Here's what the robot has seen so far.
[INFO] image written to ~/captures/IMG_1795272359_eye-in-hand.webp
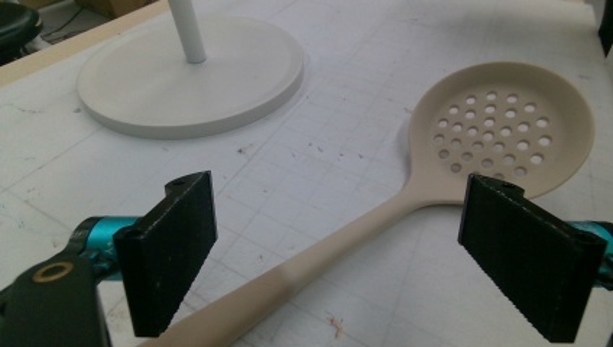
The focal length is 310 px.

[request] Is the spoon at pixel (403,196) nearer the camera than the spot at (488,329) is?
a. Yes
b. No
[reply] b
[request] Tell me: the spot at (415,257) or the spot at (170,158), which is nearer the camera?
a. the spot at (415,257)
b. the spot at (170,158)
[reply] a
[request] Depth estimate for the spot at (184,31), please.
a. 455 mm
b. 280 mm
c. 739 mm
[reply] b
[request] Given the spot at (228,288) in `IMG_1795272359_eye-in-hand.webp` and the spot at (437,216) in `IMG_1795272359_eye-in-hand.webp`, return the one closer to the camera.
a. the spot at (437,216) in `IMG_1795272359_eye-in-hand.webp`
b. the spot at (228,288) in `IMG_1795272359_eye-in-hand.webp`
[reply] b
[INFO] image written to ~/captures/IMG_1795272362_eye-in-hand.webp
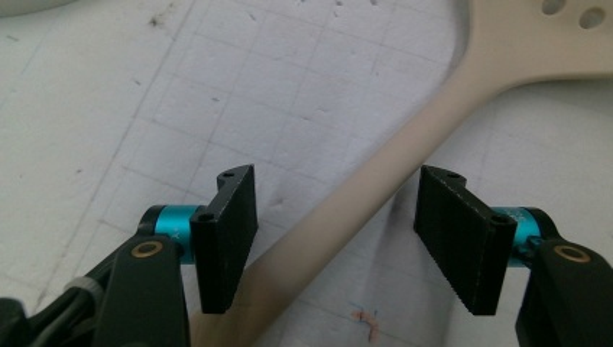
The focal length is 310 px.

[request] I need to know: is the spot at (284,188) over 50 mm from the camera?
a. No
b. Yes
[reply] b
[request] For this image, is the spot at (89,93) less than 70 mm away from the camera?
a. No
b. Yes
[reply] a
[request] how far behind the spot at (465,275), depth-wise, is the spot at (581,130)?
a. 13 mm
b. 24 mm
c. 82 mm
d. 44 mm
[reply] d
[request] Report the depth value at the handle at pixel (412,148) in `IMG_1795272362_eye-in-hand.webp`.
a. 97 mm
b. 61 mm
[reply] a
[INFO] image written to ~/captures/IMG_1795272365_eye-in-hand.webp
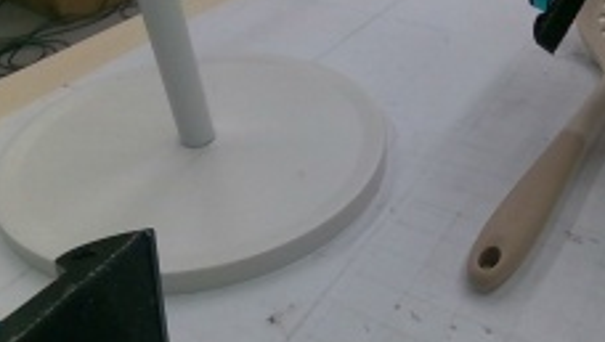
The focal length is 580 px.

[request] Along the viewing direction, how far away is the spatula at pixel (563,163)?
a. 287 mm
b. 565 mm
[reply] a
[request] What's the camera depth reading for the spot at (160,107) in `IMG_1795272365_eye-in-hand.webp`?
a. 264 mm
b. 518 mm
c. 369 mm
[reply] c
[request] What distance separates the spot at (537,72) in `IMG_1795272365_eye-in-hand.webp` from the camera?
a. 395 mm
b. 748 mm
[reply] a
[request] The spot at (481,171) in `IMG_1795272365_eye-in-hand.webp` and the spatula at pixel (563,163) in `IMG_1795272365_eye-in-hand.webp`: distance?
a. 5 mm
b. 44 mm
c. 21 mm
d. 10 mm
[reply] b
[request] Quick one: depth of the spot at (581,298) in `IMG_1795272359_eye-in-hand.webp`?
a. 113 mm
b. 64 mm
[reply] b
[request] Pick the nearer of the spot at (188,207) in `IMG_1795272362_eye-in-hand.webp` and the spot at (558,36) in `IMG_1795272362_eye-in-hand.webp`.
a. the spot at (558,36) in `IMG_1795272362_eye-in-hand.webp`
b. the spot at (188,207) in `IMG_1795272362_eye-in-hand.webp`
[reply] b
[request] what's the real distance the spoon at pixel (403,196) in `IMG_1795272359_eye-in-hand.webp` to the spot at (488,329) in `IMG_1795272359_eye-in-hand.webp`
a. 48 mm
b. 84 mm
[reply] b
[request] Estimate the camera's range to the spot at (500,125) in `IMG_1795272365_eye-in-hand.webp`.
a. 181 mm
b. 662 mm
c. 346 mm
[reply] c
